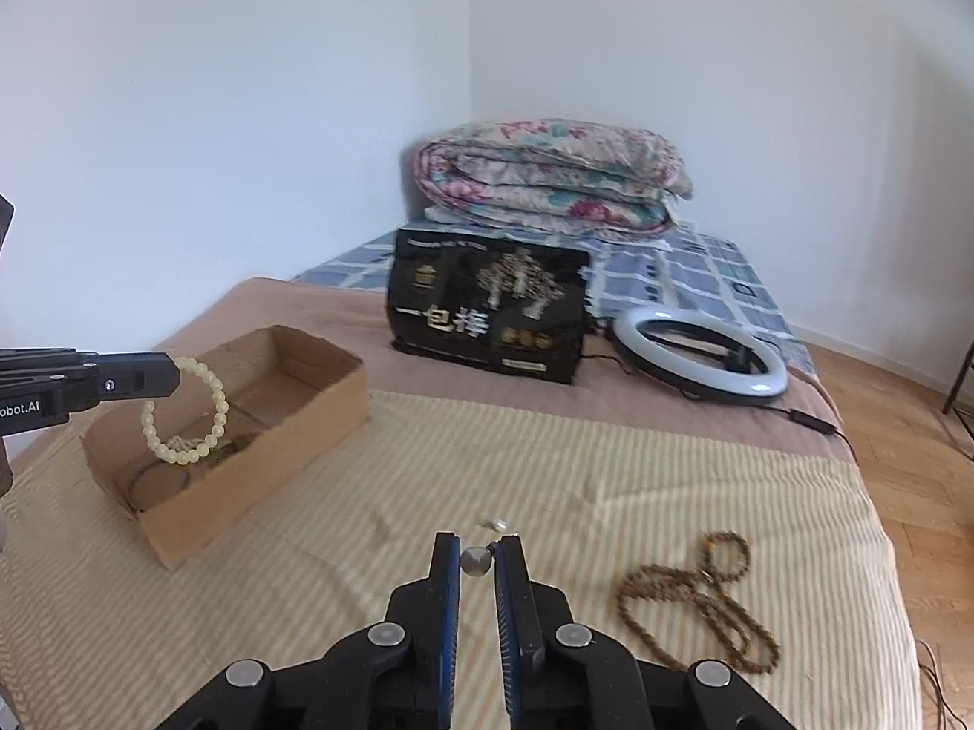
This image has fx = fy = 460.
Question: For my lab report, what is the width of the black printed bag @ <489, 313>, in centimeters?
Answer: 15.2 centimeters

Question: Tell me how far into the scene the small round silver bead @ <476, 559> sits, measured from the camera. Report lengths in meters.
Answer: 0.125 meters

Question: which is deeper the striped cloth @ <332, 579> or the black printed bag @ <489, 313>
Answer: the black printed bag

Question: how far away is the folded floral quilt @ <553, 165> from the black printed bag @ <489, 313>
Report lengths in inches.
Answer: 31.5 inches

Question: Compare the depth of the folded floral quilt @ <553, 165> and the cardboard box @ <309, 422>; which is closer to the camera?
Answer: the cardboard box

